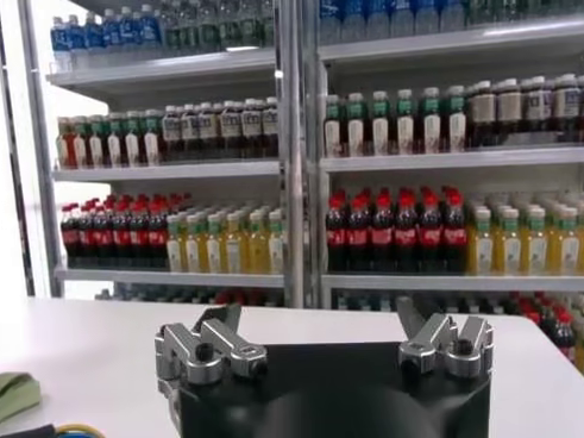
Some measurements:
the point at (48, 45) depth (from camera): 2.145 meters.
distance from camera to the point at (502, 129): 1.097 meters.
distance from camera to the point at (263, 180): 1.561 meters.
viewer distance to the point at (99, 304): 0.860 meters.
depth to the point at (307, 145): 1.181 meters.
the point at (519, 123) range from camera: 1.090 meters.
